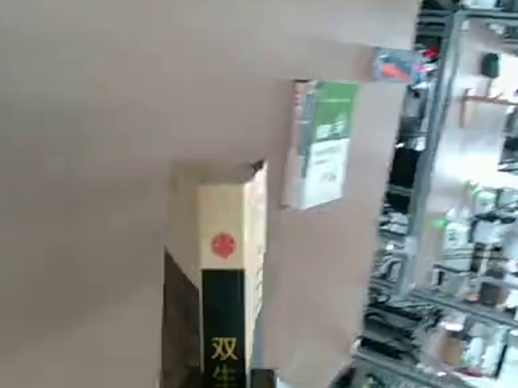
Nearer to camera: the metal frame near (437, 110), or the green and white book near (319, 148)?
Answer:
I'd say the green and white book.
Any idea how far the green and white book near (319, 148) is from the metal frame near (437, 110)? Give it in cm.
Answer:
I'd say 131.3 centimetres.
